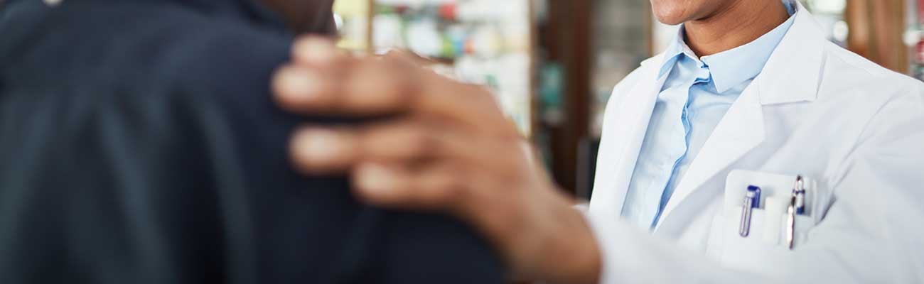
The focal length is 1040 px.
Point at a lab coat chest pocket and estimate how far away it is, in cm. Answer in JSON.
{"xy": [760, 221], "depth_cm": 100.6}
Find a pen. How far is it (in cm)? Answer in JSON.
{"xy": [794, 209], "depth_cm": 97.0}
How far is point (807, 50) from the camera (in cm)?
106.6
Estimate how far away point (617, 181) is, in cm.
113.7
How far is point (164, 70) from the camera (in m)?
0.522
